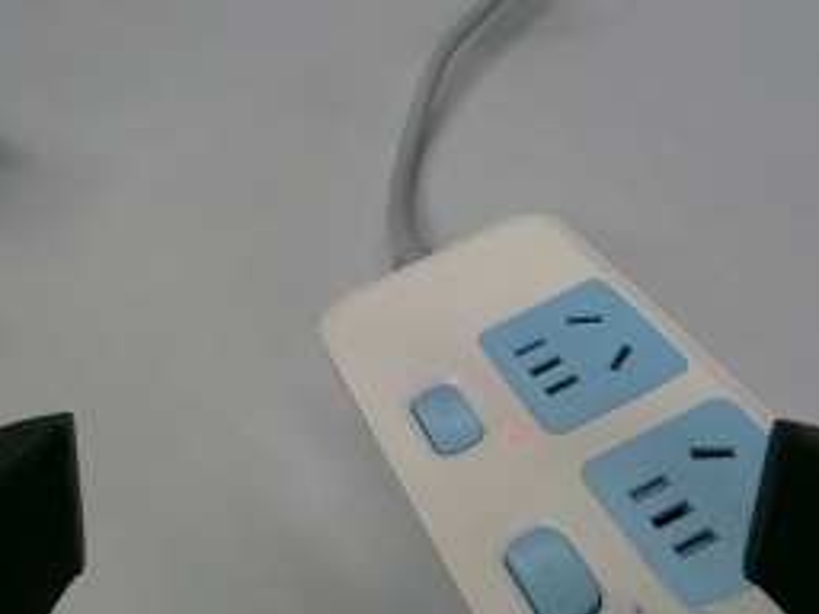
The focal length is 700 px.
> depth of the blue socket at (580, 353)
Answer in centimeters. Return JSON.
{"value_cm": 15.2}
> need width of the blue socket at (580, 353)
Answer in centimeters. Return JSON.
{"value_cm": 3.3}
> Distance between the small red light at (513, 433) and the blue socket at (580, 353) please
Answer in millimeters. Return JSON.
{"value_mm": 25}
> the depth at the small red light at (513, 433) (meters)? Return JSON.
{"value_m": 0.144}
